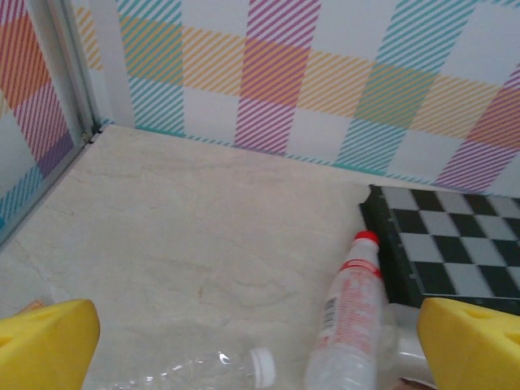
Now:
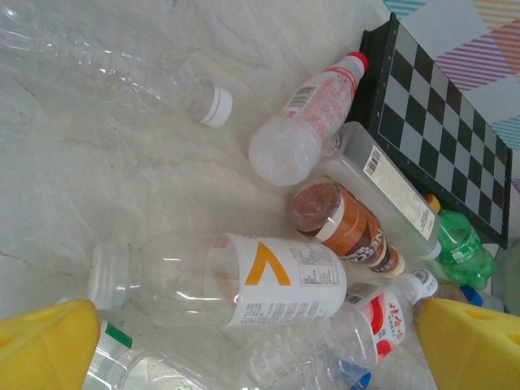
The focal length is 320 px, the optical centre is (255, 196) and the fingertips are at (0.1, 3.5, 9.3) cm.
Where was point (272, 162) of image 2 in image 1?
out of view
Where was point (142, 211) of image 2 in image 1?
out of view
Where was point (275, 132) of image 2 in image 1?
[319, 371]
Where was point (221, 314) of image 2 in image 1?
out of view
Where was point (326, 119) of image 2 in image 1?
[359, 326]
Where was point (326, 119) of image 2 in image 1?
[360, 327]
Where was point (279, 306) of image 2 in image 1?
out of view
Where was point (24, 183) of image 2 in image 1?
out of view
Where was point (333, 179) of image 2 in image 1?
[410, 380]
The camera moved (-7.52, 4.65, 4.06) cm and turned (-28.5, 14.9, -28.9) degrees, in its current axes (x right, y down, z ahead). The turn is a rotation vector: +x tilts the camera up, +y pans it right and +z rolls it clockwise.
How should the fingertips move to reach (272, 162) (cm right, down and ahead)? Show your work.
Same point in image 1: out of view, so can't triangulate
Estimated depth ≈ 26.1 cm
Right of the camera = (x - centre x) × depth / focal length = (272 - 255) × 26.1 / 320 = 1.4 cm
Down from the camera = (y - centre y) × depth / focal length = (162 - 196) × 26.1 / 320 = -2.8 cm
Offset = (right, down, depth) - fingertips = (1.4, -2.8, 26.1) - (0.1, 3.5, 9.3) = (1.3, -6.3, 16.8) cm
Between the fingers? no
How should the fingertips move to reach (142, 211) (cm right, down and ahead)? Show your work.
Same point in image 1: out of view, so can't triangulate
Estimated depth ≈ 23.9 cm
Right of the camera = (x - centre x) × depth / focal length = (142 - 255) × 23.9 / 320 = -8.4 cm
Down from the camera = (y - centre y) × depth / focal length = (211 - 196) × 23.9 / 320 = 1.1 cm
Offset = (right, down, depth) - fingertips = (-8.4, 1.1, 23.9) - (0.1, 3.5, 9.3) = (-8.5, -2.4, 14.6) cm
Between the fingers? no
